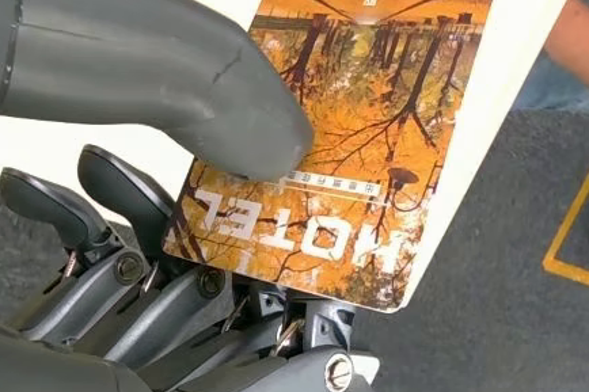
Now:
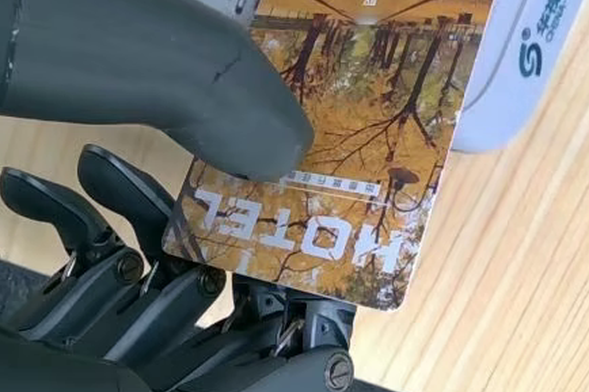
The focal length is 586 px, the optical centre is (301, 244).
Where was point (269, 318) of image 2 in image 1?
moved
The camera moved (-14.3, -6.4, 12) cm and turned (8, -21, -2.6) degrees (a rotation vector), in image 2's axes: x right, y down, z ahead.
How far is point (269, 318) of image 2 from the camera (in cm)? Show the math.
Same point in image 1: it moved, so can't triangulate
Estimated depth ≈ 13.5 cm
